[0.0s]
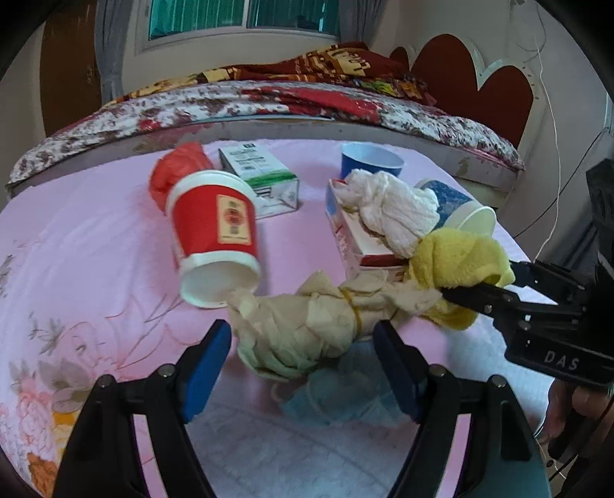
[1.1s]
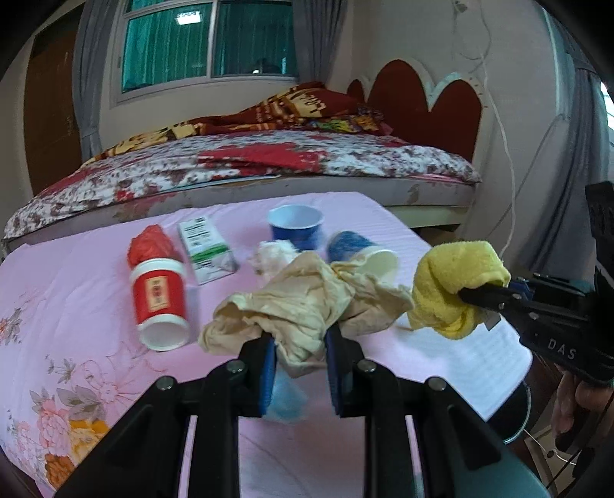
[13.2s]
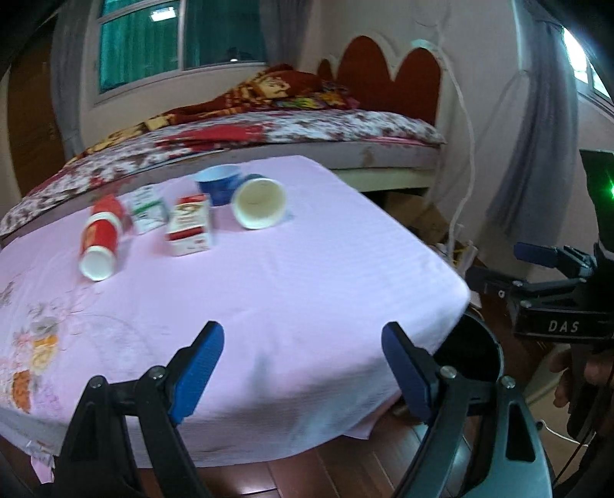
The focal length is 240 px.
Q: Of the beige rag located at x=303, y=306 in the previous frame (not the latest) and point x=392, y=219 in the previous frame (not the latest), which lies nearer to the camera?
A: the beige rag located at x=303, y=306 in the previous frame (not the latest)
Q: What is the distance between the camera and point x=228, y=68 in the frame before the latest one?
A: 1387 millimetres
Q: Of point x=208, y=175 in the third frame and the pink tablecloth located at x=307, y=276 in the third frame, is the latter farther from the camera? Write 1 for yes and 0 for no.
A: 0
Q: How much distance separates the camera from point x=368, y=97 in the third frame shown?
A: 1142 millimetres
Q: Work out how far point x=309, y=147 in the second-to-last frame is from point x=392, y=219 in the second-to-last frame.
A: 356 millimetres
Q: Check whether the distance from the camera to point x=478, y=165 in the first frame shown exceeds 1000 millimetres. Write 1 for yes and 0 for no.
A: 0
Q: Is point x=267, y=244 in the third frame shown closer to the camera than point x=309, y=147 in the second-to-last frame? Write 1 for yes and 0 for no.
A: 1
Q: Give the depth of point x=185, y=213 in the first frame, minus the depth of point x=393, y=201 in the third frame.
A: -876 millimetres
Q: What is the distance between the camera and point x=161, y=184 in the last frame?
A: 480 millimetres
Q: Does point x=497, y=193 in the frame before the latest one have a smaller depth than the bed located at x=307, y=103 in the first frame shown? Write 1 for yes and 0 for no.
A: 0
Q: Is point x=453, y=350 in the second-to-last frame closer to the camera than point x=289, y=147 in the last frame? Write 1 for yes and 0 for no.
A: 1
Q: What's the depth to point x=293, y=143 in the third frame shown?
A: 623 millimetres
